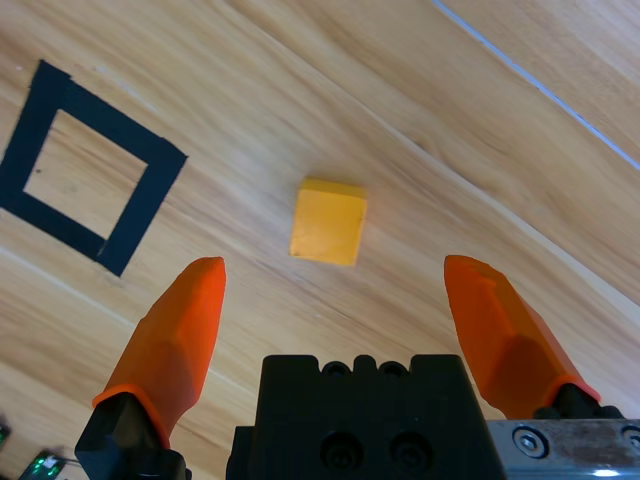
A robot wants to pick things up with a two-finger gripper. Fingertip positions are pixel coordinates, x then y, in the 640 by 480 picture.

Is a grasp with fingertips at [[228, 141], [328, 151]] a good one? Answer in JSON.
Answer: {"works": false, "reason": "misses"}

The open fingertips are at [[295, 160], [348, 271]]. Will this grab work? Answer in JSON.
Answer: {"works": true}

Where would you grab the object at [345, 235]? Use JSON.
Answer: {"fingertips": [[280, 208], [375, 223]]}

